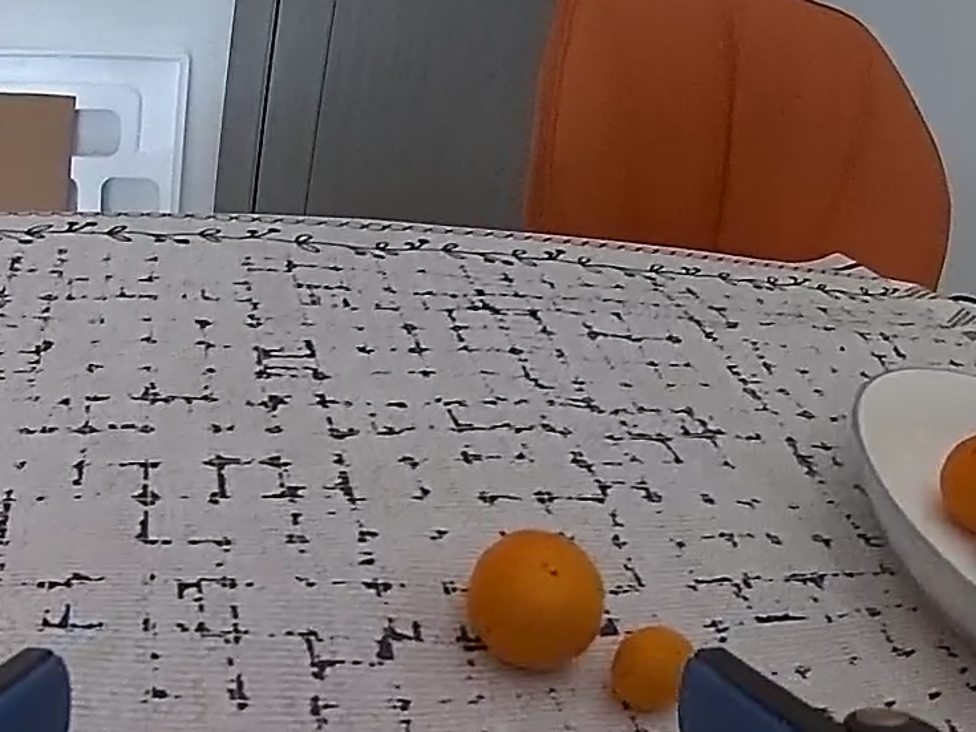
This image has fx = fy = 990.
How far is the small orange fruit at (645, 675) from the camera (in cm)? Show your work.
True size: about 2.5 cm
Opposite edges: (634, 711), (662, 625)
Size in pixels = sqrt((662 - 634)^2 + (711 - 625)^2) = 90 px
Depth = focal length * true size / size in pixels = 990 * 2.5 / 90 = 27.5 cm
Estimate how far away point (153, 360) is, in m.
0.377
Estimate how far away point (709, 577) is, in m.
0.318
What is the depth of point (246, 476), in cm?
32.3
